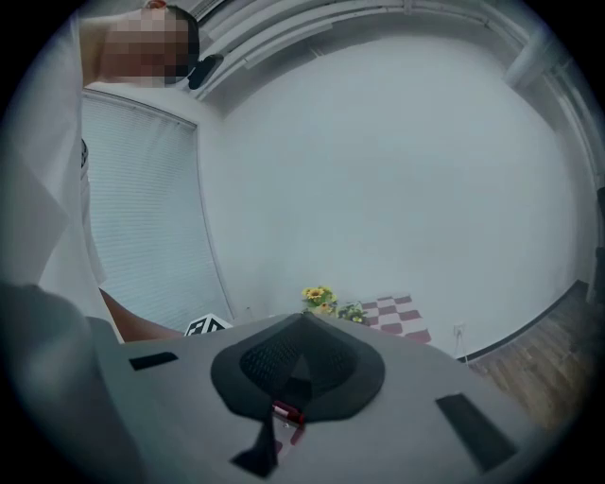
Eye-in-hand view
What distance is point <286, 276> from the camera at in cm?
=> About 91.1 cm.
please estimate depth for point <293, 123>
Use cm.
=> About 79.3 cm.
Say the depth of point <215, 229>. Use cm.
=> About 84.5 cm.
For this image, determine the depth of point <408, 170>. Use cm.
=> About 60.3 cm.
